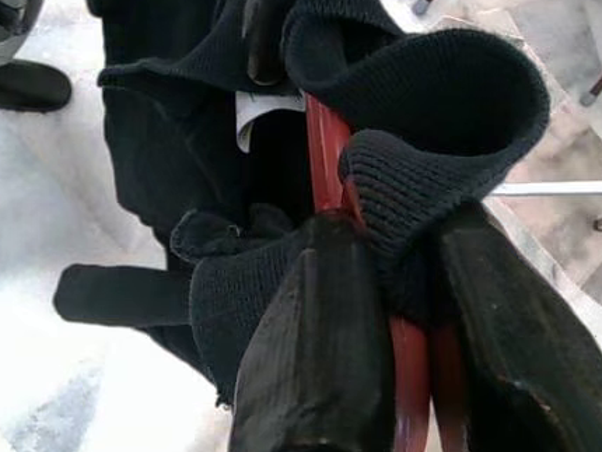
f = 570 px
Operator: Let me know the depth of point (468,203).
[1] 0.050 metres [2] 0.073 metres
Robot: 2
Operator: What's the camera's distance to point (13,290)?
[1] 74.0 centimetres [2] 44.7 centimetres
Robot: 1
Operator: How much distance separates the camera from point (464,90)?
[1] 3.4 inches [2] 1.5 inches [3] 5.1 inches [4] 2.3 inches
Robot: 1
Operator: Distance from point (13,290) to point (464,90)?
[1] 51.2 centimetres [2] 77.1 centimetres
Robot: 2
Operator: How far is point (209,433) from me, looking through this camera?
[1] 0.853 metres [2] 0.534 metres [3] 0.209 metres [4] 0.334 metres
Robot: 1
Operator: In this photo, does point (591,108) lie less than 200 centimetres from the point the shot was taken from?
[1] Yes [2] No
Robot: 1
